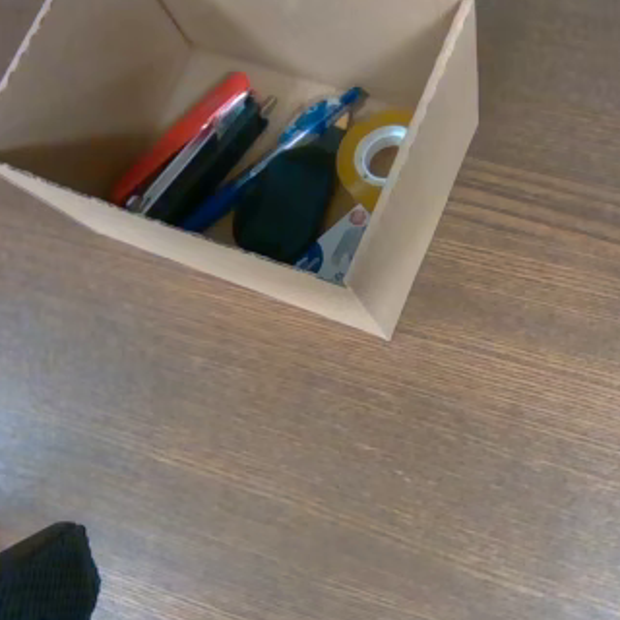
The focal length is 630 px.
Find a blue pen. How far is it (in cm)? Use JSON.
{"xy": [316, 121], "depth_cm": 35.5}
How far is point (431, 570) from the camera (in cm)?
30.8
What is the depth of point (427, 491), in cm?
31.6
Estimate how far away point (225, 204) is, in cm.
35.7
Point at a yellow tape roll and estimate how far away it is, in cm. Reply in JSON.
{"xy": [376, 134], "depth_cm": 34.1}
